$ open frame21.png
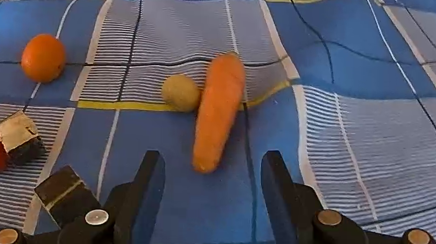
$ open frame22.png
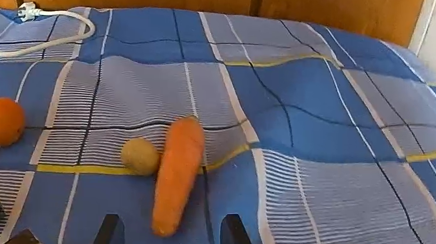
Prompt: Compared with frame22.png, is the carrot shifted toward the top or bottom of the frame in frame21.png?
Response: top

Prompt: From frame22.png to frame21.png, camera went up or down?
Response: down

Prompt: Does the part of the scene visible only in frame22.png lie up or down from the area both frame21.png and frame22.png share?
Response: up

